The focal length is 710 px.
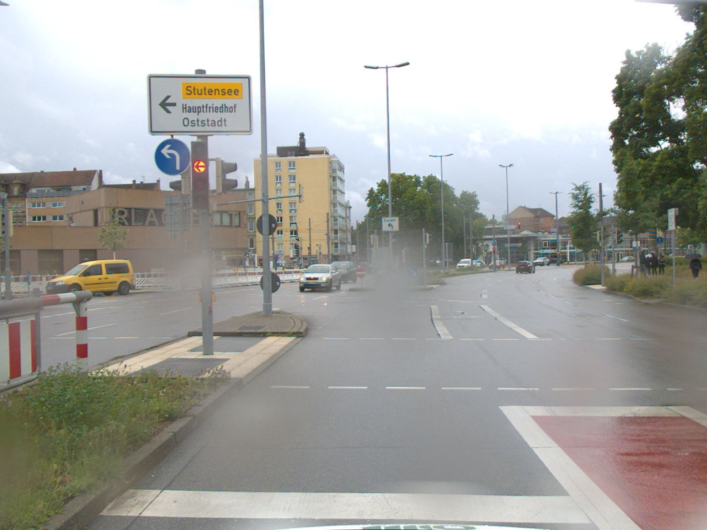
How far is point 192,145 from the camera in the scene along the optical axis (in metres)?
12.2

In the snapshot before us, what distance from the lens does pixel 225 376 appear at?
862 centimetres

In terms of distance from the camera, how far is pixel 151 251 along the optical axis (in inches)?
2351

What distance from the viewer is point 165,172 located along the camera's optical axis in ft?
39.3

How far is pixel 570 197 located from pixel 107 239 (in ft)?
109

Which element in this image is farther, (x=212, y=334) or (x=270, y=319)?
(x=270, y=319)

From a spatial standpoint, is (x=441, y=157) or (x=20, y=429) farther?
(x=441, y=157)

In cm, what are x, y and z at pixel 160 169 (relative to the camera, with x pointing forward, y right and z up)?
(1425, -381, 179)

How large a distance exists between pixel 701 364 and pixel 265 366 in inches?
260

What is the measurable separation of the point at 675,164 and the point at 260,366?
135ft

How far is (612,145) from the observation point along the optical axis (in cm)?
5500

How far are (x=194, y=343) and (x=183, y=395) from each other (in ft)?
21.8

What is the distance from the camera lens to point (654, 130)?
48.1 meters

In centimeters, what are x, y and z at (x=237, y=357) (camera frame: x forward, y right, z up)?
(1179, -189, -144)

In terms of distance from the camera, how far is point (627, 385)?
899 centimetres

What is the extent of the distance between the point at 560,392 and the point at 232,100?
23.2 feet

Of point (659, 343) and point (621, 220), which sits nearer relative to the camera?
point (659, 343)

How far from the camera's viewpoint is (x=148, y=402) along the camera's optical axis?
24.1 ft

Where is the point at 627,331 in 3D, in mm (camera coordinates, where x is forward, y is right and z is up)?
(16076, 6251, -1435)

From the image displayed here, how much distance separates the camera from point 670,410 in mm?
7371

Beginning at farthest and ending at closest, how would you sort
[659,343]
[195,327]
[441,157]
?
[441,157] → [195,327] → [659,343]

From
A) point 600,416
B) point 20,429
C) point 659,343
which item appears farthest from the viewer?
point 659,343

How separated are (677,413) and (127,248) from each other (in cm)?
4831
